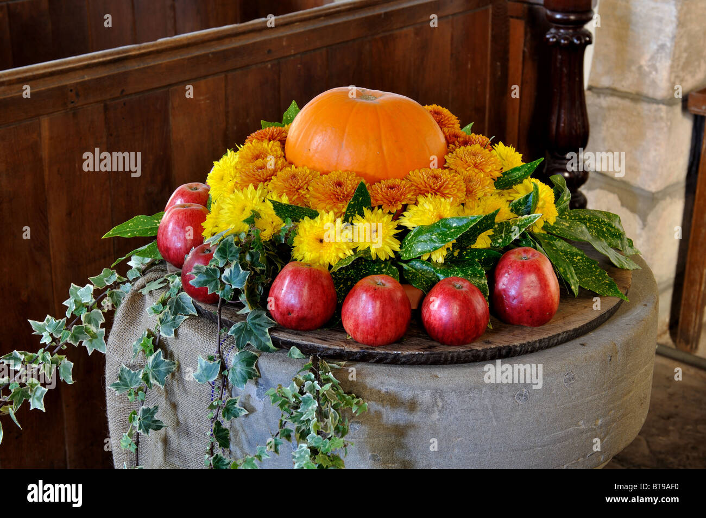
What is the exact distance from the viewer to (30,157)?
1.53 metres

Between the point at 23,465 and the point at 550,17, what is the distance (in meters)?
1.73

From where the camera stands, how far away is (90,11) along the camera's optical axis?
2441 mm

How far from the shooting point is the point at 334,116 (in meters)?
1.35

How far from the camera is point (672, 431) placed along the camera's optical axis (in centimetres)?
221

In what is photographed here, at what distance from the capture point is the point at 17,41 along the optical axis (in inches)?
90.9

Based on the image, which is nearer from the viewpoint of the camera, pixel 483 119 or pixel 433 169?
pixel 433 169

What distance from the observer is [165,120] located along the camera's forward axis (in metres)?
1.75

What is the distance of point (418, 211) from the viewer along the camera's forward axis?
4.09 ft

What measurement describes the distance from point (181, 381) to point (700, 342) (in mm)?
1884

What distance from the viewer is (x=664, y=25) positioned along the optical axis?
7.34 feet

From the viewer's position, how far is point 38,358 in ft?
4.51

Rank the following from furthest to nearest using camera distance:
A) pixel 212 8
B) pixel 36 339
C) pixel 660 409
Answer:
pixel 212 8
pixel 660 409
pixel 36 339

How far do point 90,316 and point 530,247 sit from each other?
0.78 meters

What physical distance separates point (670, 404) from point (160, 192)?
61.9 inches

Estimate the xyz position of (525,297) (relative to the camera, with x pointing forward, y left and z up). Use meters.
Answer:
(1.21, -0.26, -0.06)

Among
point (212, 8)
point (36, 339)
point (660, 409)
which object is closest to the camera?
point (36, 339)

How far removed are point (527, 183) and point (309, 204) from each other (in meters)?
0.38

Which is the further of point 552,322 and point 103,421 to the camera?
point 103,421

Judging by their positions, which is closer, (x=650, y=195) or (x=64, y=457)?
(x=64, y=457)

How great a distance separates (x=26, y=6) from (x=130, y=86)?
876 mm

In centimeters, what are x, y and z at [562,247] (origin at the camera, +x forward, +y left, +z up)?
(138, -36, 2)

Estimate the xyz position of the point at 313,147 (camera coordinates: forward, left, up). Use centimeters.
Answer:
(135, 7, 19)
